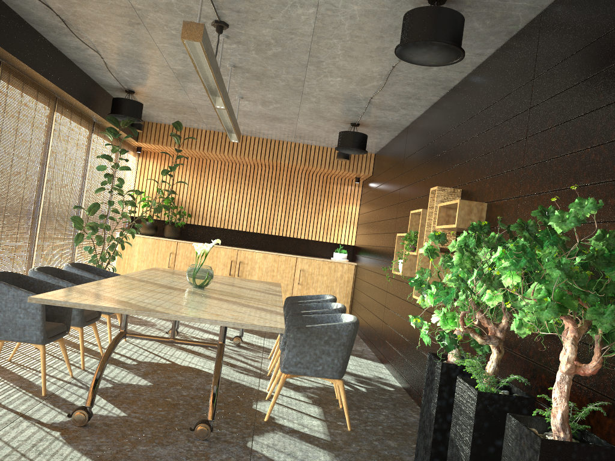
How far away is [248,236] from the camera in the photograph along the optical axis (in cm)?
1175

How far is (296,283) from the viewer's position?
36.1 feet

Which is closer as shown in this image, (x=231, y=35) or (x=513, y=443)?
(x=513, y=443)

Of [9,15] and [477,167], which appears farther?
[9,15]

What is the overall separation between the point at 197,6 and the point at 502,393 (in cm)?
393

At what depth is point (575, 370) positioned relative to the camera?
7.51ft

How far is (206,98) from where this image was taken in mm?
7903

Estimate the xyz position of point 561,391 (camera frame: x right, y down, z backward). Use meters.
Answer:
(1.12, 0.71, -2.34)

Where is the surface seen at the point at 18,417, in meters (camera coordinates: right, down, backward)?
(-2.14, 1.38, -3.94)

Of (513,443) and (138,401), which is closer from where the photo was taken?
(513,443)

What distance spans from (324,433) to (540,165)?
2.72 meters

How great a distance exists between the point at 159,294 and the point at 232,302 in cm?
65

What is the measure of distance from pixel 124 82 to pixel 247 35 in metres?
3.18

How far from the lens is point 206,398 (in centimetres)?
496

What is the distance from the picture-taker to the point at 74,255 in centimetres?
858

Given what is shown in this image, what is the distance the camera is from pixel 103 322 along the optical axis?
785cm

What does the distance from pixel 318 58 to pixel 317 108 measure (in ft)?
6.73

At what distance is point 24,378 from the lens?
191 inches

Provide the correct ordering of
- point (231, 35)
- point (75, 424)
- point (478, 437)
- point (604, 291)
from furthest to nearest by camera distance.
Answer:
point (231, 35), point (75, 424), point (478, 437), point (604, 291)

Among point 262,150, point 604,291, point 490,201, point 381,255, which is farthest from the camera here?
point 262,150

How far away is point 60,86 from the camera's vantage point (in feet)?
21.9

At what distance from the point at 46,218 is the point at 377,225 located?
5214 millimetres

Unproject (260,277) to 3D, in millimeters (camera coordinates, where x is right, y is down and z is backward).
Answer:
(-970, 970, -10954)
